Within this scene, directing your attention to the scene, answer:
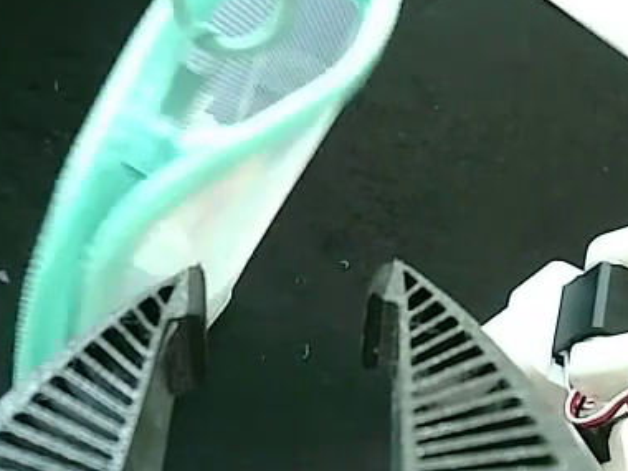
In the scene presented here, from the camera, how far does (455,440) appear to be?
0.325 ft

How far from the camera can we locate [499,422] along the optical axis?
0.102m

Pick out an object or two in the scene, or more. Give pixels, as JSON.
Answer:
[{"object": "pouch", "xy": [210, 124]}]

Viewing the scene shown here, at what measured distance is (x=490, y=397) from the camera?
106 millimetres

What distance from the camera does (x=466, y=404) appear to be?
4.12 inches
